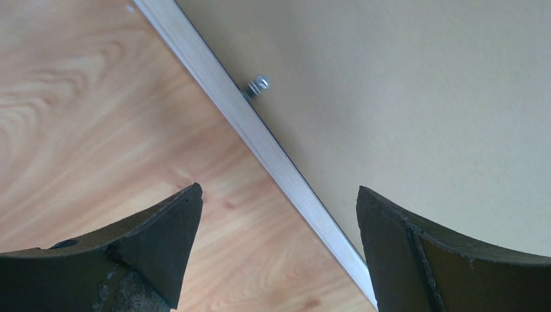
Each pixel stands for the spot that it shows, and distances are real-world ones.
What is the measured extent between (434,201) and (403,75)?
109 millimetres

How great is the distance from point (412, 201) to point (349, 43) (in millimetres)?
136

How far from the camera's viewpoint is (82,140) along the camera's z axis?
0.18 m

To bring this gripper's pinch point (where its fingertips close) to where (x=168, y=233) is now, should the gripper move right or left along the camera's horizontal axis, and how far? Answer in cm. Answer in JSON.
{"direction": "left", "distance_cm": 4.0}

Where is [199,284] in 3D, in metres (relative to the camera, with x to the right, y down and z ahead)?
(-0.071, 0.110, 0.243)

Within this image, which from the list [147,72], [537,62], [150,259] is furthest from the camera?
[537,62]

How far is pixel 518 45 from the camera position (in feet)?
0.62

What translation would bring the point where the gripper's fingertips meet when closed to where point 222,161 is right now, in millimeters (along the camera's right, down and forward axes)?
(-39, -15, 48)

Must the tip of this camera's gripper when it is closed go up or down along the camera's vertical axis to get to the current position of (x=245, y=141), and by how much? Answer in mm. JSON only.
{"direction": "up", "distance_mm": 29}

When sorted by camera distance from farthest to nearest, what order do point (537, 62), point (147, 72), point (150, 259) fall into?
point (537, 62) > point (147, 72) > point (150, 259)

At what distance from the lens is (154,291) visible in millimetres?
92

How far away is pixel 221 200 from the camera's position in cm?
21.1

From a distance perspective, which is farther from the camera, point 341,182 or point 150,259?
point 341,182

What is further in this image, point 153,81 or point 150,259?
point 153,81

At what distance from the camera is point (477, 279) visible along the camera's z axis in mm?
59

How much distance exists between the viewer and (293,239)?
237 millimetres

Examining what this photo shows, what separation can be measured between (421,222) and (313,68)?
0.388 ft

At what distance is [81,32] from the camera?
153mm

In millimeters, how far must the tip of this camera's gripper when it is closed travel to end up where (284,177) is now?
60

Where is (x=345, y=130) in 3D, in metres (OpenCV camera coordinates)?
(0.046, -0.020, 0.201)

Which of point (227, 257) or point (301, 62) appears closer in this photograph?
point (301, 62)

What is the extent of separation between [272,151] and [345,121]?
55 millimetres

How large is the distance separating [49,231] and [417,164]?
0.913 ft

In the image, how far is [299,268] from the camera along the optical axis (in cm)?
25.2

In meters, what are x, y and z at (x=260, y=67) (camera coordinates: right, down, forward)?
(-0.013, -0.056, 0.174)

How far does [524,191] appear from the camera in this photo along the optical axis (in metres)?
0.24

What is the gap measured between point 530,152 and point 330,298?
0.711 feet
